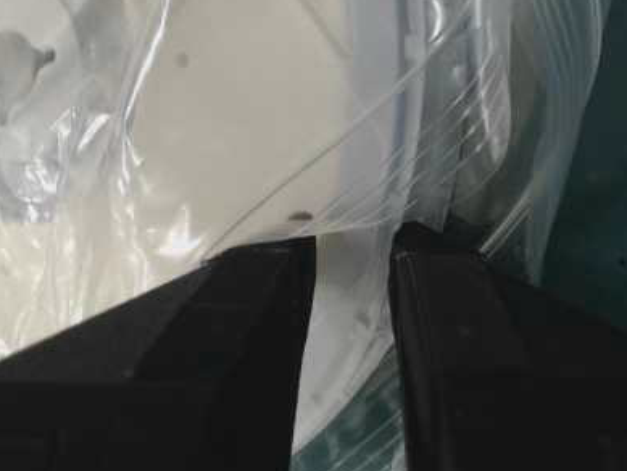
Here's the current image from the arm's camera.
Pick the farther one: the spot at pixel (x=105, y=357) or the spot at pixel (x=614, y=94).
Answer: That would be the spot at pixel (x=614, y=94).
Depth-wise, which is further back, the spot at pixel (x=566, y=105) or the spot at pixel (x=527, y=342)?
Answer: The spot at pixel (x=566, y=105), it's more distant.
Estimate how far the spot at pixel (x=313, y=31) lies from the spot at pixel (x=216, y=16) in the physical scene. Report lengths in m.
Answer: That's roughly 0.018 meters.
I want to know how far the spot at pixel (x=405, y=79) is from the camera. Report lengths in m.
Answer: 0.147 meters or so.
